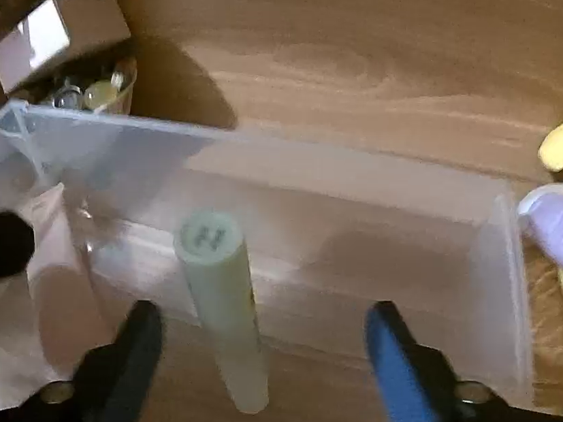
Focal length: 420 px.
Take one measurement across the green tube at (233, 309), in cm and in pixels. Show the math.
Physical span ≈ 1.5 cm
Edge pixels: (198, 320), (255, 303)
Span in pixels = √((255 − 198)² + (320 − 303)²) = 59 px
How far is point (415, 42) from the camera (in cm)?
22.8
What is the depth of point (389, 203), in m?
0.174
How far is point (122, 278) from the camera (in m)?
0.211
